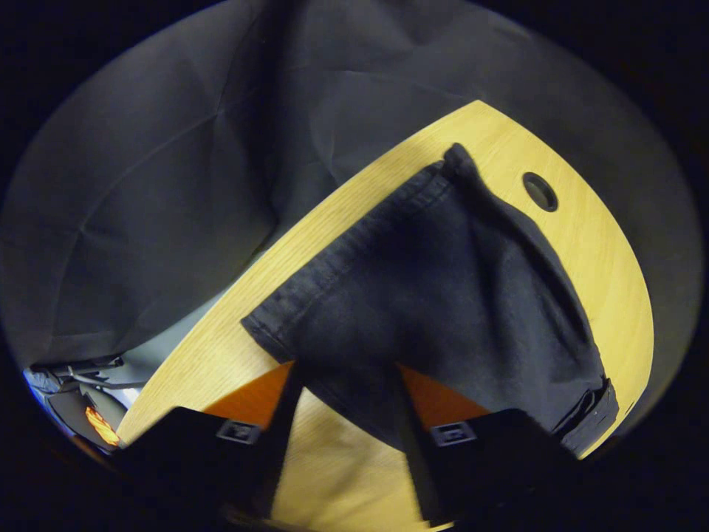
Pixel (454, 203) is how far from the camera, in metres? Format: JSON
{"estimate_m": 0.149}

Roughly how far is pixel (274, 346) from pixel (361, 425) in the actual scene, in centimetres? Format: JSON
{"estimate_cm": 8.0}

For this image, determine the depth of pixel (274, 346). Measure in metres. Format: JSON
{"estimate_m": 0.126}

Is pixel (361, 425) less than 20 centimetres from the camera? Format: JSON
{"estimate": true}

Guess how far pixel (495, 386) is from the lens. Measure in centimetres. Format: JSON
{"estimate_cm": 11.7}

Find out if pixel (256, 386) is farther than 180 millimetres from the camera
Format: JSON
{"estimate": false}

